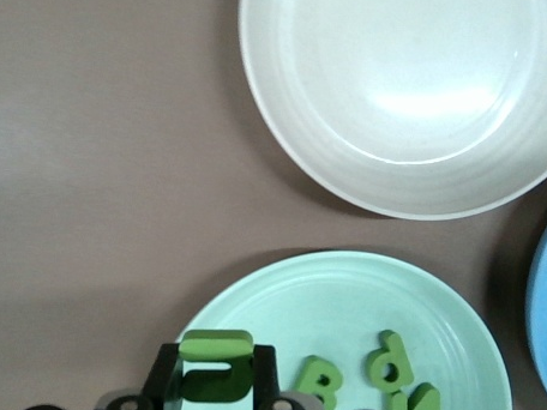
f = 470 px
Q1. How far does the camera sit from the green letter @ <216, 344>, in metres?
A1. Roughly 0.150 m

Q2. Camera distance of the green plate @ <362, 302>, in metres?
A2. Roughly 0.264 m

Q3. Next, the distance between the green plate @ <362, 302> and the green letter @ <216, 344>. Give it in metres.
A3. Roughly 0.134 m

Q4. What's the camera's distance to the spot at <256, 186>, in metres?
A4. Roughly 0.261 m

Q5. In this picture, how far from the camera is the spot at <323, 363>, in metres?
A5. Roughly 0.257 m

